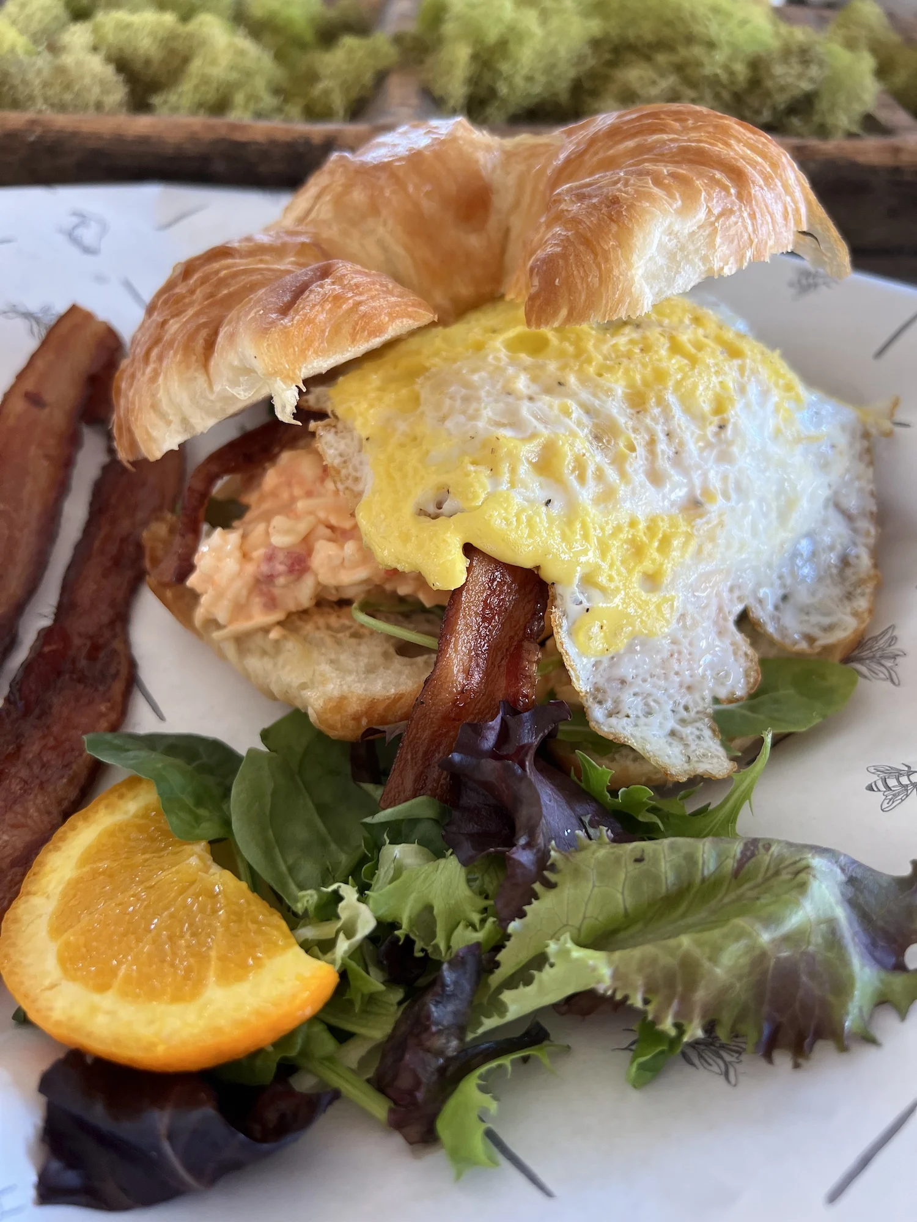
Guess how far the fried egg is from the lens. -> 0.248 m
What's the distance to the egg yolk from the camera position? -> 0.245 m
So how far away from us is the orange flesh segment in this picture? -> 0.222 m
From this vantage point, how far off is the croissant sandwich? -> 0.246 m
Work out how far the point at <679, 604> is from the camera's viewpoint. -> 0.255 m
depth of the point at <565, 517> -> 0.243 m
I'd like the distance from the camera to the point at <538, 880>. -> 0.217 m
